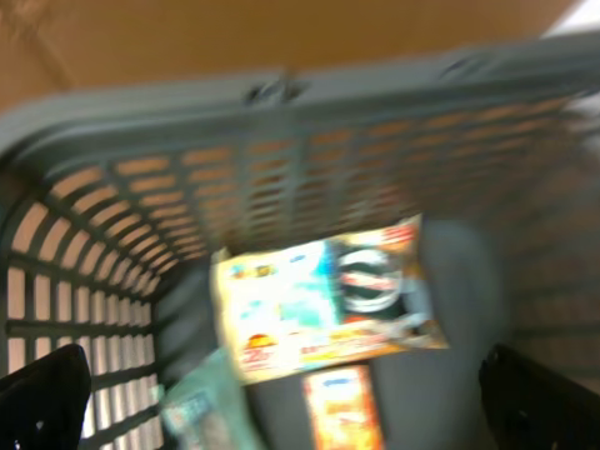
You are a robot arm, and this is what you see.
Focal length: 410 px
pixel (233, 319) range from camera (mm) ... 372
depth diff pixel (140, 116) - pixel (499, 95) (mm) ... -45
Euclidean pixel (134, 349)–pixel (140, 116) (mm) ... 228
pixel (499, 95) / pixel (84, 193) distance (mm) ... 237
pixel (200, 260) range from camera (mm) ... 400
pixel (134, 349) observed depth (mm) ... 334
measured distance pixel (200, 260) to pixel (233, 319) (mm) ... 70
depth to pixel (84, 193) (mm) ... 224
